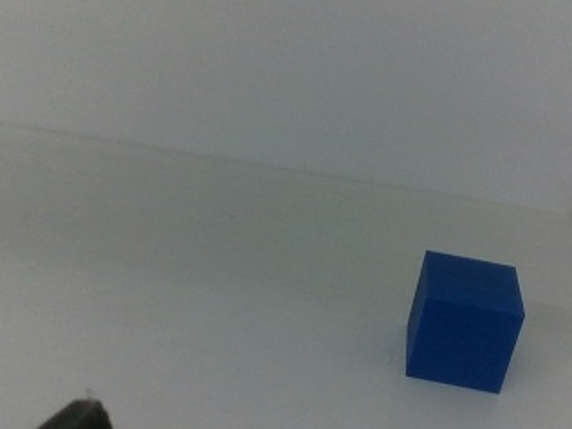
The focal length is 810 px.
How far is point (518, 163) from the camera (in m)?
0.640
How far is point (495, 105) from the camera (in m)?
0.618
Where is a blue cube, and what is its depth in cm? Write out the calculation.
Pixel: (464, 323)
Endpoints: (453, 384), (477, 261)
Apparent size = sqrt((477 - 453)^2 + (384 - 261)^2) = 125 px
Physical size ≈ 6.6 cm
Depth = focal length * physical size / apparent size = 810 * 6.6 / 125 = 42.8 cm
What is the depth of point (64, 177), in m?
0.561
